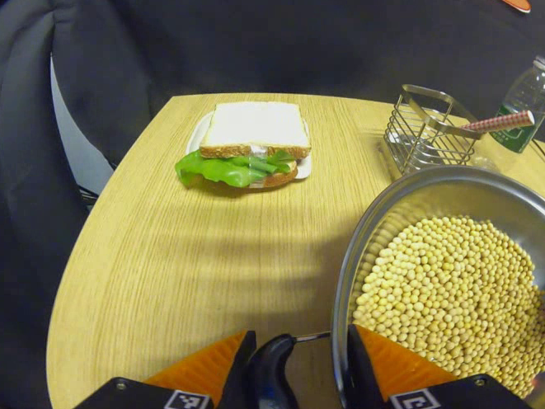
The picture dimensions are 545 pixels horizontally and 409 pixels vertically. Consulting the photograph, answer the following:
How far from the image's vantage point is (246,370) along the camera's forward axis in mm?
99

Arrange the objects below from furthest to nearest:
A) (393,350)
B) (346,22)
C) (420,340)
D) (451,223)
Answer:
(346,22) > (451,223) > (420,340) > (393,350)

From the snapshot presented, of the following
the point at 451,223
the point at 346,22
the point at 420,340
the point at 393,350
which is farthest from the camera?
the point at 346,22

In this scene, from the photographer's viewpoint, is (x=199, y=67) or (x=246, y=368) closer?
(x=246, y=368)

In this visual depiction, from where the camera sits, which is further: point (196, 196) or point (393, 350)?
point (196, 196)

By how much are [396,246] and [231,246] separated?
0.146 metres

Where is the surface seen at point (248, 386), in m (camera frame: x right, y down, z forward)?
(-0.013, 0.091, 0.091)

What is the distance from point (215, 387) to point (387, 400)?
0.064 metres

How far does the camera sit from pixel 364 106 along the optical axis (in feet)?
1.439

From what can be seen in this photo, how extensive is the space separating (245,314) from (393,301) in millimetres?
117

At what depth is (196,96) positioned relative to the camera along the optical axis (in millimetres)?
468

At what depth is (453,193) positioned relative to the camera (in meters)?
0.196

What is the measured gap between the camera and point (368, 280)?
178 mm

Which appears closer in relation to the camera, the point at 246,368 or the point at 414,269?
the point at 246,368

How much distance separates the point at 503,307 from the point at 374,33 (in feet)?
1.579

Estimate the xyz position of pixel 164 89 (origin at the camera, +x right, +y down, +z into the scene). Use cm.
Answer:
(-22.6, -26.9, 46.6)

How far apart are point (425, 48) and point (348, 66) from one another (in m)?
0.158

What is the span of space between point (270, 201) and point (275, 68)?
1.026 feet

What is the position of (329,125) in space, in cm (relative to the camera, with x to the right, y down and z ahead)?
(8.6, -13.9, 38.5)

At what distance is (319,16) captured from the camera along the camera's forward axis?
326 mm

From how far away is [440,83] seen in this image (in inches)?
15.45

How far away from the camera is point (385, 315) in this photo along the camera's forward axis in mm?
163

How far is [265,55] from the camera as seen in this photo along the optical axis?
1.316 ft
